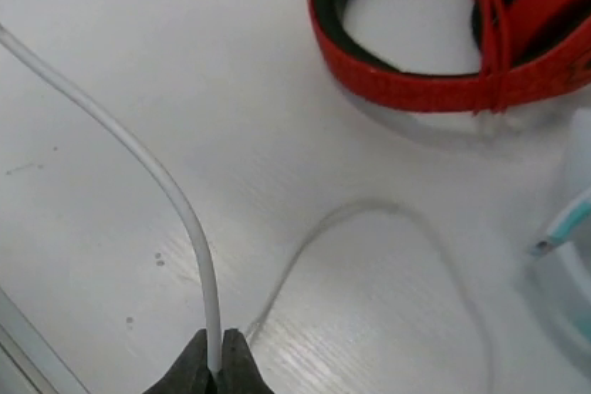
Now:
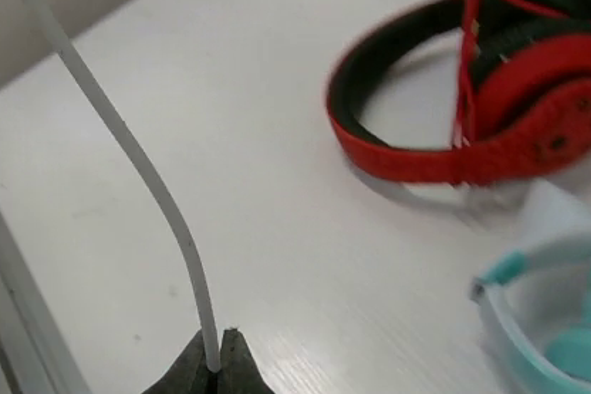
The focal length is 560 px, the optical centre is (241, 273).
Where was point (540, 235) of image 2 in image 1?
out of view
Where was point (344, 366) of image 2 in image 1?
[376, 327]
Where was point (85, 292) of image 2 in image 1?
[46, 268]
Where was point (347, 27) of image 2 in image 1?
out of view
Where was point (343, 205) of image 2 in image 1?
[340, 139]
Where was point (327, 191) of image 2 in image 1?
[318, 122]
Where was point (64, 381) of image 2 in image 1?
[47, 380]
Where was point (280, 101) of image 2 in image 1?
[239, 8]
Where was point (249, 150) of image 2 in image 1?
[213, 73]
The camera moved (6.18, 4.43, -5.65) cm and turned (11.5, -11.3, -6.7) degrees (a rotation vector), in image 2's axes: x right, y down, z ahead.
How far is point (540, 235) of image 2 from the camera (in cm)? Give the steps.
Match in image 1: out of view, so can't triangulate
Depth ≈ 26.3 cm
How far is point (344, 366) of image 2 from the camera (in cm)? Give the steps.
Match in image 1: (376, 327)
Lens distortion: small
Without the rotation = (376, 327) rotated by (-11.5, 11.3, 6.7) degrees = (495, 477)
Disparity in x = 495 - 344 = 151 px
Pixels from centre = 495 - 241 = 254 px
Depth = (focal length × move right - pixels from centre × move ahead) / disparity = (560 × 6.18 - 254 × (-5.65)) / 151 = (3460.8 - (-1435.1)) / 151 = 4895.9 / 151 = 32.4 cm
